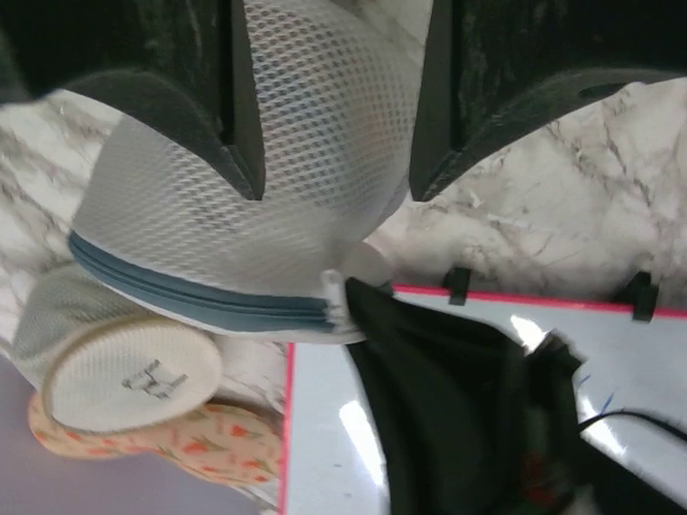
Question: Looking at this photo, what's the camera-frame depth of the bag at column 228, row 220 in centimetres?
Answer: 19.4 cm from the camera.

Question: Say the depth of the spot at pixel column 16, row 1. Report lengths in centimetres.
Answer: 3.3 cm.

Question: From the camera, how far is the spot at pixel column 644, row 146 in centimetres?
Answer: Its depth is about 35.5 cm.

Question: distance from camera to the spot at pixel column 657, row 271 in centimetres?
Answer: Depth: 43.6 cm.

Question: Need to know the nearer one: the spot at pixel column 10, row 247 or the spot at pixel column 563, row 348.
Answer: Should be the spot at pixel column 563, row 348.

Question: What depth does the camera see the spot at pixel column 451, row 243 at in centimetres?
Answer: The spot at pixel column 451, row 243 sits about 42.5 cm away.

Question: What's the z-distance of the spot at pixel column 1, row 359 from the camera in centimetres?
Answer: I'd say 59.0 cm.

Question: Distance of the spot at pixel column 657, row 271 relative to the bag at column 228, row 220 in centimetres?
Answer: 38.9 cm or so.

